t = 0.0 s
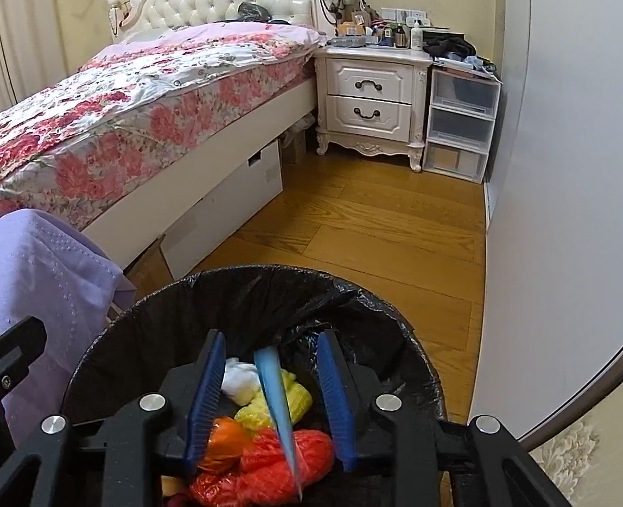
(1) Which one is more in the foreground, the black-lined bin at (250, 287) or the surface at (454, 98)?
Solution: The black-lined bin at (250, 287), I think.
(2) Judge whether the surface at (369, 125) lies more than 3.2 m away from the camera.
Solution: no
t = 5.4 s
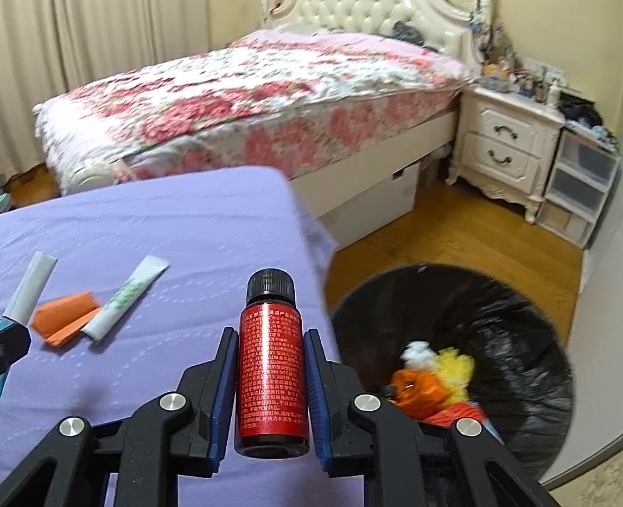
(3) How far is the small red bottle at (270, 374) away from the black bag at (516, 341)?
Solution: The distance is about 0.343 m.
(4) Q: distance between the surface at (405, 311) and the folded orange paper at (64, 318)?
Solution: Around 0.349 m.
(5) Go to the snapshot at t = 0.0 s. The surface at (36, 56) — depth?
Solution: Estimated at 1.730 m.
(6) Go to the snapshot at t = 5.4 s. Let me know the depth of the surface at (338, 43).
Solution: Its depth is about 1.631 m.
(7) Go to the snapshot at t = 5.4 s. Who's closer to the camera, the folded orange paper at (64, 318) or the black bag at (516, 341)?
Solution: the folded orange paper
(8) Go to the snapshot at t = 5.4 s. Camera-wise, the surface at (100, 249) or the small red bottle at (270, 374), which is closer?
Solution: Going with the small red bottle at (270, 374).
